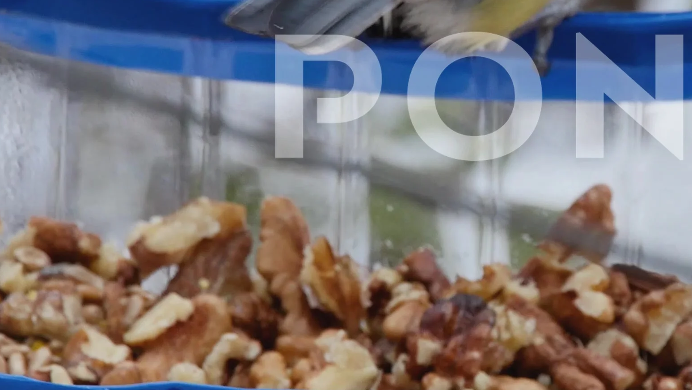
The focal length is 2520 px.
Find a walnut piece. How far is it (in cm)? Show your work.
Location: (183, 233)
Edges: (130, 255), (241, 207)
Size in pixels = sqrt((241 - 130)**2 + (255 - 207)**2) = 121 px
Real size ~ 2.4 cm
Depth = focal length * real size / size in pixels = 2520 * 2.4 / 121 = 50.0 cm
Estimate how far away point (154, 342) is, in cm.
46.7
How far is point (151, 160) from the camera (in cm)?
52.1
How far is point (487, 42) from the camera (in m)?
0.529
